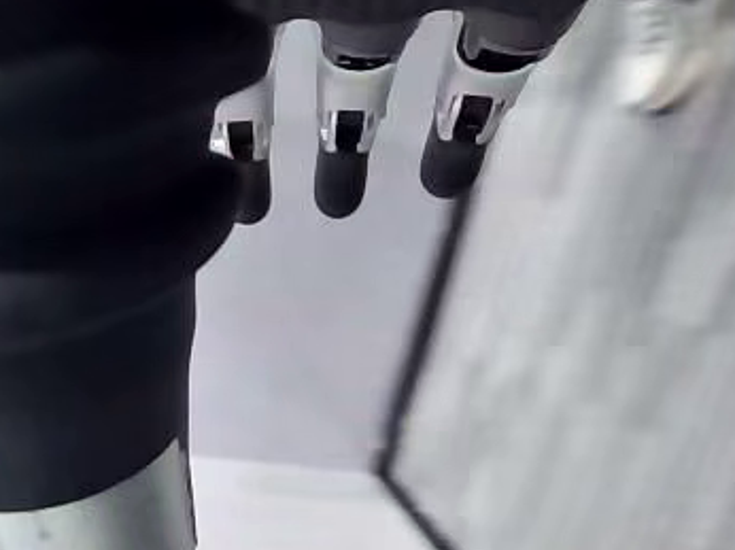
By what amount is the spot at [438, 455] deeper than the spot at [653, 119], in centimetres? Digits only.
27.4

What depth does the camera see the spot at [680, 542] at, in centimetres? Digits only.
82.5

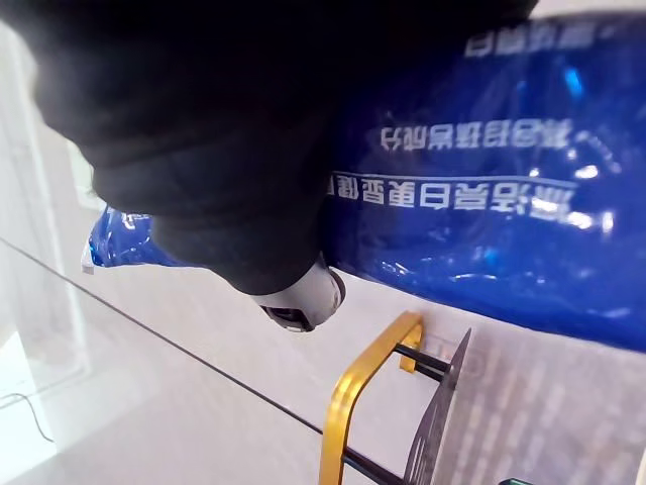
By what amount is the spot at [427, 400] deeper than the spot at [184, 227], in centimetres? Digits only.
19.2

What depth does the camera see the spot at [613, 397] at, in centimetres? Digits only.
17.9

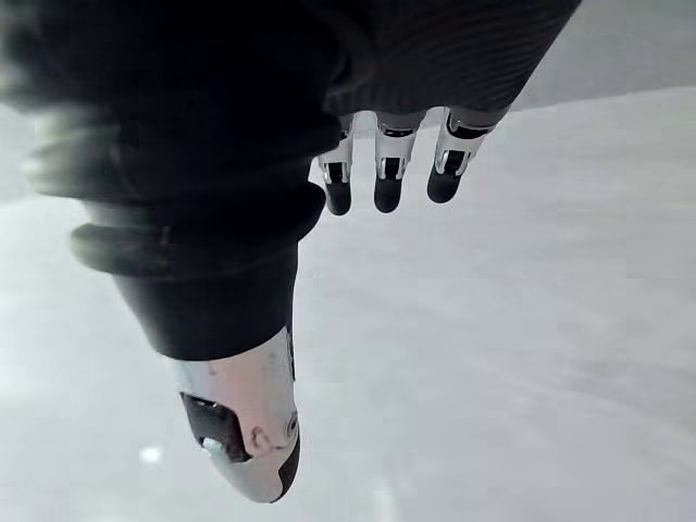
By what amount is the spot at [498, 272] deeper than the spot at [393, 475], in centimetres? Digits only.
12.9

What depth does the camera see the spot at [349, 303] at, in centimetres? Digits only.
35.1

